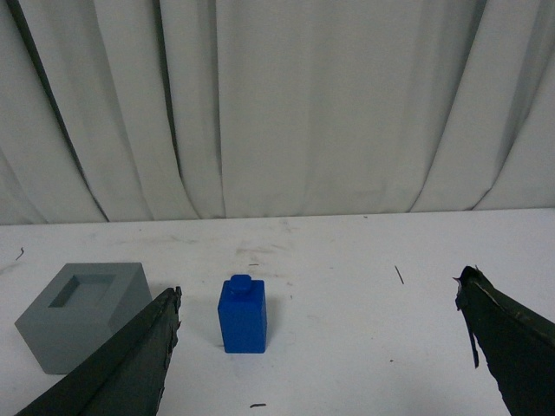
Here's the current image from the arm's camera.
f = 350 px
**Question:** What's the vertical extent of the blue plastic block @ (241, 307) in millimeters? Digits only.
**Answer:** 88

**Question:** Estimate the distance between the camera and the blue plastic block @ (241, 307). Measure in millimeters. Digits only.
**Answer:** 350

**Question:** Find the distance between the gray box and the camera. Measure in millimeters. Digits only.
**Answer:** 361

